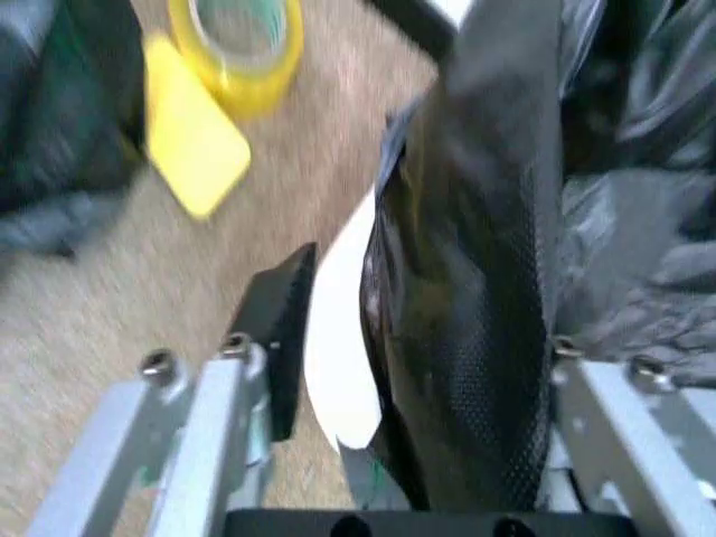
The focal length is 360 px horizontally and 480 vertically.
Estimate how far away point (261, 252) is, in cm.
35.7
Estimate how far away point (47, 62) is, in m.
0.208
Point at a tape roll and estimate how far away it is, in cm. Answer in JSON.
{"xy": [247, 84], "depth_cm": 33.4}
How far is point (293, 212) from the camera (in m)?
0.376
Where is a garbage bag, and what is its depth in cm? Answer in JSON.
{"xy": [71, 53], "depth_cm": 21.6}
